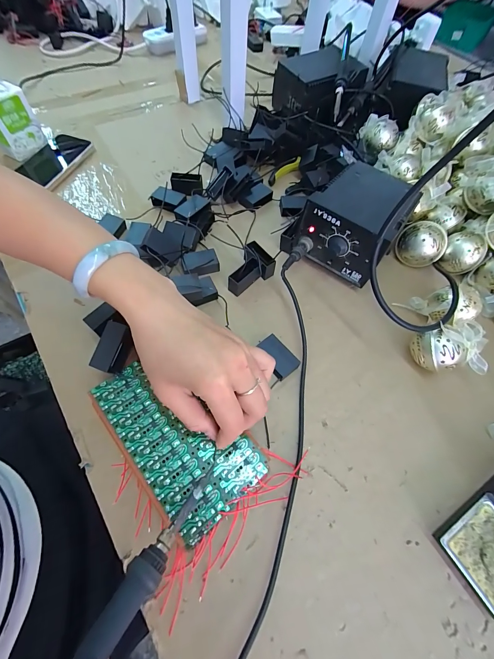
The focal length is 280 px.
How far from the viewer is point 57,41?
68.4 cm

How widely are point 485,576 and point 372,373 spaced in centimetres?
19.4

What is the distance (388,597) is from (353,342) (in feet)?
0.795

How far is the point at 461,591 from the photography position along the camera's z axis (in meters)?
0.249

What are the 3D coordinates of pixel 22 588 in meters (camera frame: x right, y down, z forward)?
(-0.220, 0.254, 0.280)

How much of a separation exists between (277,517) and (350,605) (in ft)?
0.281

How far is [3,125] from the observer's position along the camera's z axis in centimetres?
43.5

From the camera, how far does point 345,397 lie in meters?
0.327

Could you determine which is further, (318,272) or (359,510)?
(318,272)

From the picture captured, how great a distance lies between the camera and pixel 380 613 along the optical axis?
23.7 cm

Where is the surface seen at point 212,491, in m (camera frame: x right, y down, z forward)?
(-0.029, 0.137, 0.242)

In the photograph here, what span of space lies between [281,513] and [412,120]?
1.979 ft

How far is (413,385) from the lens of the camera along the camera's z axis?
0.339 m

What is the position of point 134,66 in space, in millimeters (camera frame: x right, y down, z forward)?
(-265, -618, 670)

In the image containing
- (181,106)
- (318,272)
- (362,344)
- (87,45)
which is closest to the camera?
(362,344)

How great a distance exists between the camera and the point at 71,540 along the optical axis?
0.333 metres

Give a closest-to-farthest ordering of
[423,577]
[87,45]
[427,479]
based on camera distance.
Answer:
[423,577], [427,479], [87,45]

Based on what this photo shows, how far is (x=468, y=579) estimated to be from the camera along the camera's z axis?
0.789 ft

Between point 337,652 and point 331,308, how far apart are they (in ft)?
1.072

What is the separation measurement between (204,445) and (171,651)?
0.488ft

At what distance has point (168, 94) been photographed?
23.99 inches

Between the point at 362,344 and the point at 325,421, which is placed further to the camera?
the point at 362,344
